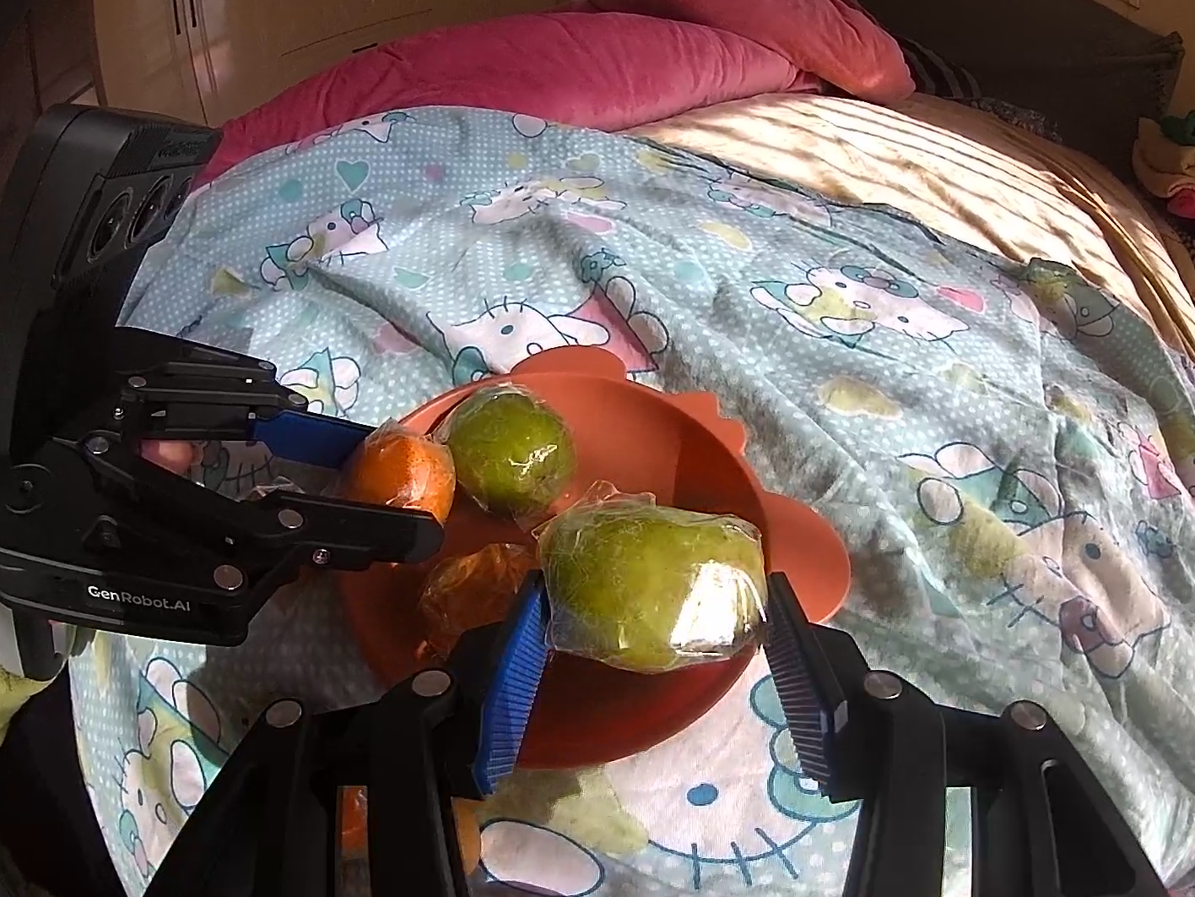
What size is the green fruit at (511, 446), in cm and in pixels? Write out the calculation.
True span ≈ 4.0 cm
Endpoints: (470, 496), (546, 405)
Span in the image = √((546 − 470)² + (496 − 405)²) = 119 px
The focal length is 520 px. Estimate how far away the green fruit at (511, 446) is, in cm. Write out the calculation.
Depth = focal length × true span ÷ span in the image = 520 × 4.0 ÷ 119 = 17.5 cm
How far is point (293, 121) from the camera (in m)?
0.359
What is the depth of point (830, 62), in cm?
66.9
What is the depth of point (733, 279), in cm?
27.4
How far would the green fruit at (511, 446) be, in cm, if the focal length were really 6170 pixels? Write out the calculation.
Depth = focal length × true span ÷ span in the image = 6170 × 4.0 ÷ 119 = 207.4 cm
